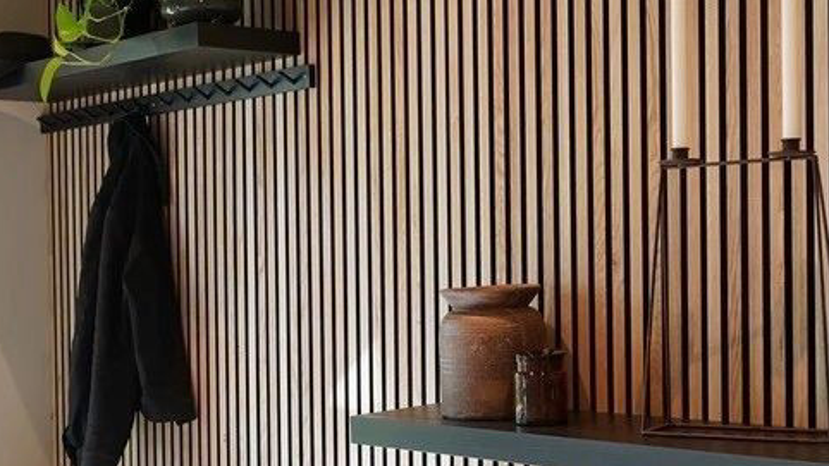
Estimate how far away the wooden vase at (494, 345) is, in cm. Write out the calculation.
Edges: (494, 285), (494, 422)
Actual size ~ 23.1 cm
Apparent size = 422 - 285 = 137 px
Focal length ~ 1440 px
Distance = focal length * actual size / apparent size = 1440 * 23.1 / 137 = 242.8 cm
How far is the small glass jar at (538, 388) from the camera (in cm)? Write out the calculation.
Edges: (541, 351), (541, 427)
Actual size ~ 12.4 cm
Apparent size = 427 - 351 = 76 px
Distance = focal length * actual size / apparent size = 1440 * 12.4 / 76 = 234.9 cm
